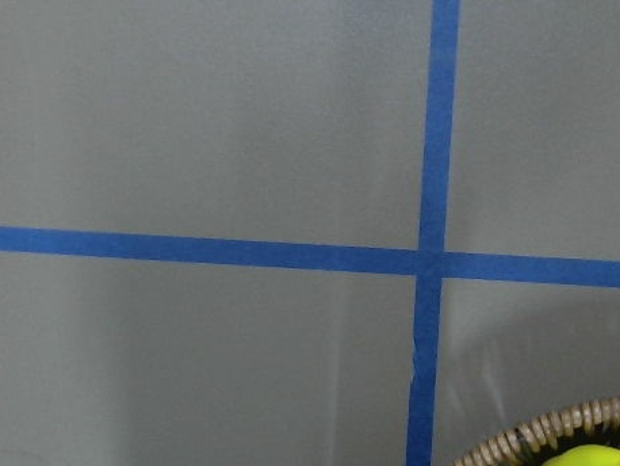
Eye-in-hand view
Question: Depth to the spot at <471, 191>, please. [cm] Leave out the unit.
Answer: 23

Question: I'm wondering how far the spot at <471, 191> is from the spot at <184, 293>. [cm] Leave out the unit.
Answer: 12

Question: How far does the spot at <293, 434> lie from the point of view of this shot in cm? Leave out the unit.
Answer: 25

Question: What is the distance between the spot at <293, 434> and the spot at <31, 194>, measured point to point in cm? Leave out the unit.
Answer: 14

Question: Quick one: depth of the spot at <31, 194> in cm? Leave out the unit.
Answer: 26

